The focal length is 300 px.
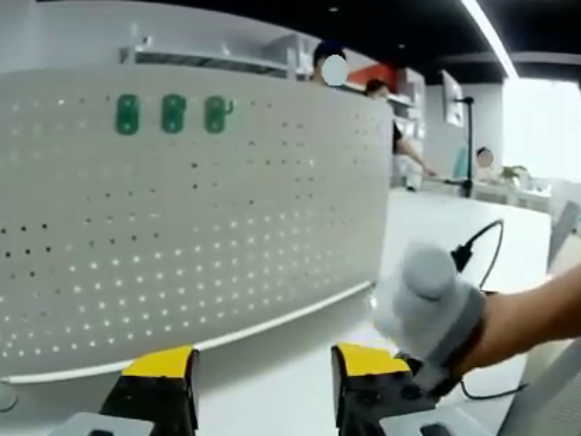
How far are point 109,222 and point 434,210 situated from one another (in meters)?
1.410

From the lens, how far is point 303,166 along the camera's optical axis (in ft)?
1.406

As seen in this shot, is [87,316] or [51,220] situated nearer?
[51,220]

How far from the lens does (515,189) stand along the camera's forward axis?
256.0cm

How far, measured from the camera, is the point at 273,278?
0.439 metres

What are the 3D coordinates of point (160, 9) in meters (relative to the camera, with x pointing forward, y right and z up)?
(2.214, -1.243, 2.082)

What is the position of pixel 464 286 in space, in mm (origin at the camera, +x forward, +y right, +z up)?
(174, 118, -47)

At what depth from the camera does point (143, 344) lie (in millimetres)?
328

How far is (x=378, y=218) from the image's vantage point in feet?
1.889

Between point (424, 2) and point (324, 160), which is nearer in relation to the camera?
point (324, 160)

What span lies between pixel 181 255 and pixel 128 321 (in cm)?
11.0

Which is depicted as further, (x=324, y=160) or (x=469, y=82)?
(x=469, y=82)

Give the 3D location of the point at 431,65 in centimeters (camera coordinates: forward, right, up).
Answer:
(422.9, 250.6, 257.1)

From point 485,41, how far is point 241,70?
3.811 m

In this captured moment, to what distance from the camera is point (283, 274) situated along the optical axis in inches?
17.68

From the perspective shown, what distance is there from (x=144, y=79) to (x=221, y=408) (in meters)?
0.376

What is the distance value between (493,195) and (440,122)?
245.4 centimetres

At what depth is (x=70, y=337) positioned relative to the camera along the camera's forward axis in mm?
264

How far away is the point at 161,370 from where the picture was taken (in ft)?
0.257

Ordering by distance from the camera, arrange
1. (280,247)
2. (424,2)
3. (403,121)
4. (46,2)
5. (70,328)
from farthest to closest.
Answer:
1. (403,121)
2. (424,2)
3. (46,2)
4. (280,247)
5. (70,328)

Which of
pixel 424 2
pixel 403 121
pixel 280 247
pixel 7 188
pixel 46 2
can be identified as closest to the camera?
pixel 7 188

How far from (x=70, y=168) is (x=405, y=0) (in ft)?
12.338

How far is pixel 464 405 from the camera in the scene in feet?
0.862
